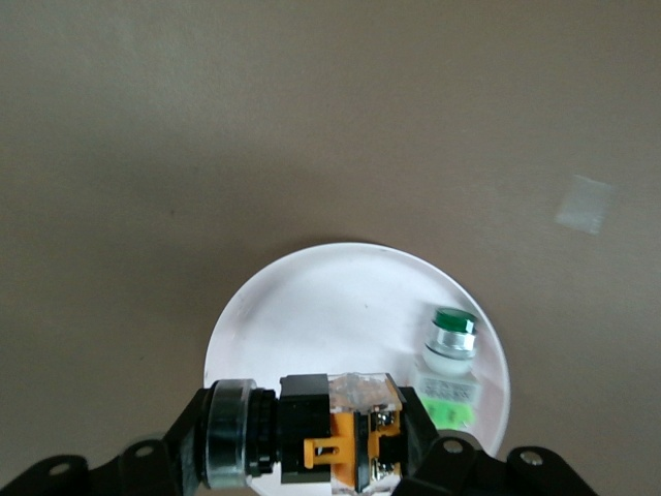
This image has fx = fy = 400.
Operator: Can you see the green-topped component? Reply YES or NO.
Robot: YES
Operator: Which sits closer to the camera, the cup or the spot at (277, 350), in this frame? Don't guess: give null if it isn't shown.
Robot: null
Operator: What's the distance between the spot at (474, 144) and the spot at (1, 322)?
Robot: 34.1 cm
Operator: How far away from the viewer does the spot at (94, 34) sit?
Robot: 24.7 cm
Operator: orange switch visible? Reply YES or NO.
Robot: YES
